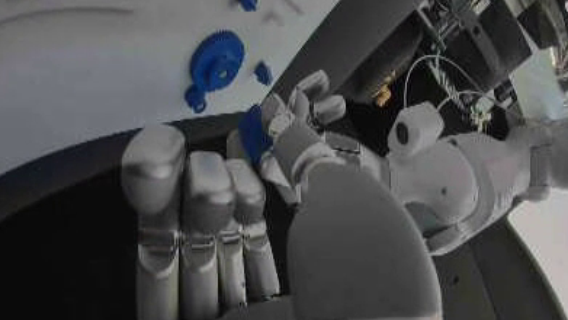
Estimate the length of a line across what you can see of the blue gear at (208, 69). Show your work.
Real size ≈ 7.5 cm
Opposite edges: (184, 94), (239, 39)
Apparent size = √((239 − 184)² + (94 − 39)²) = 78 px
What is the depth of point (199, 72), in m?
0.17
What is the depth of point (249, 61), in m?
0.23
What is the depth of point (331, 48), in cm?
35.5
